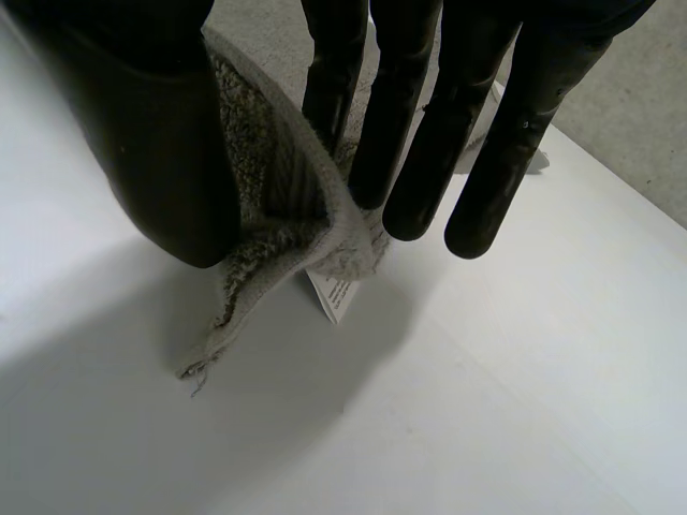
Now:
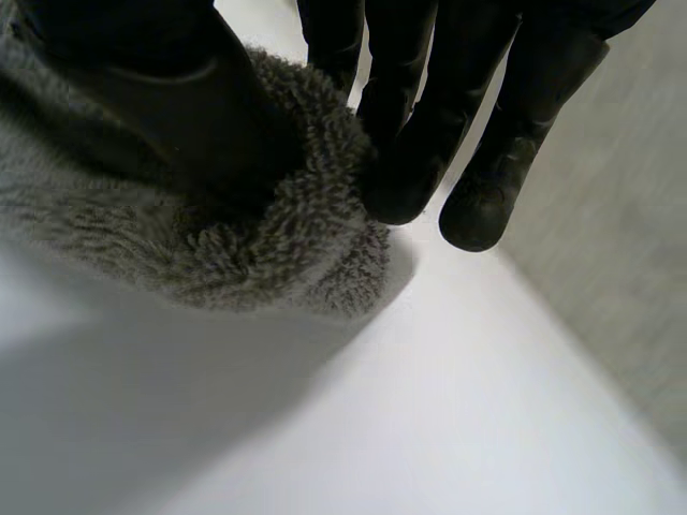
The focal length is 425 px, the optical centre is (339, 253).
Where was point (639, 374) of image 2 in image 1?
out of view
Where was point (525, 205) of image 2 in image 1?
[582, 81]
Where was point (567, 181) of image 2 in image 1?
[625, 44]
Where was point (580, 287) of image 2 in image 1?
[652, 153]
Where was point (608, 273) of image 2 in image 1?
[682, 131]
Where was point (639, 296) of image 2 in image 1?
out of view
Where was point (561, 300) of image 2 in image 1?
[633, 171]
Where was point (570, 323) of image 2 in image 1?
[645, 192]
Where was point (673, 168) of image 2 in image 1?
out of view
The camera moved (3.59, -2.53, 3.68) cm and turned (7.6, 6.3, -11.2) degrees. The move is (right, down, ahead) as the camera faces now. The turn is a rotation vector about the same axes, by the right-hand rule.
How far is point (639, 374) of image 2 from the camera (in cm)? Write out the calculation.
Match in image 1: out of view, so can't triangulate
Depth ≈ 55.9 cm
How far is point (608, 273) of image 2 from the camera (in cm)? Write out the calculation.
Match in image 1: (682, 131)
Lens distortion: small
Corrected for the turn = (682, 131) rotated by (-7.6, -6.3, 11.2) degrees = (616, 254)
Shift in y = 254 - 273 = -19 px
Pixels from centre = 254 - 253 = 1 px
Depth = (focal length * move down - pixels from centre * move ahead) / shift = (425 * (-2.53) - 1 * 3.68) / (-19) = (-1075.25 - 3.68) / (-19) = -1078.93 / (-19) = 56.8 cm
